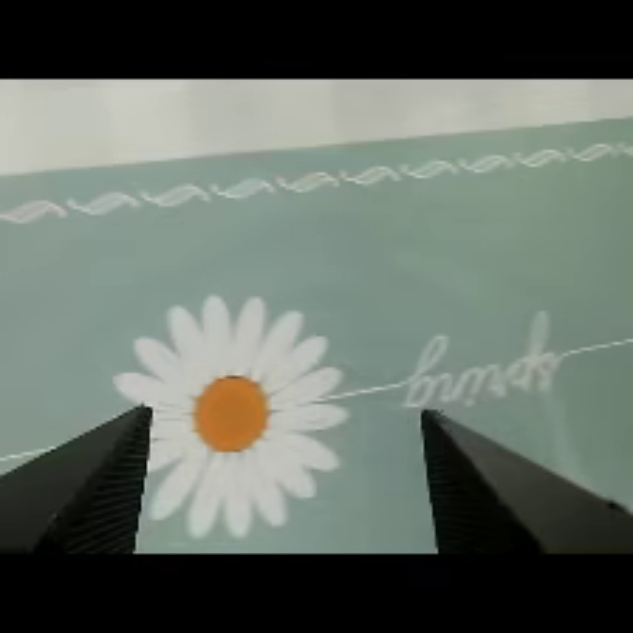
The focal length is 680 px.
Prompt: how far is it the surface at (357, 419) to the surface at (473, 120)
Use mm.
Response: 177 millimeters.

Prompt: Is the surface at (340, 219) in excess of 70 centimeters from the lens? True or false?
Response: False.

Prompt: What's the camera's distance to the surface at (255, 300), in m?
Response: 0.343 meters.

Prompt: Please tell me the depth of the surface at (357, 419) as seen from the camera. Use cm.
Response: 35.5 centimeters.

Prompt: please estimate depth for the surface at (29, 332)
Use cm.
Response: 31.6 centimeters.

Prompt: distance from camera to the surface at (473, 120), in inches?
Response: 14.8 inches.

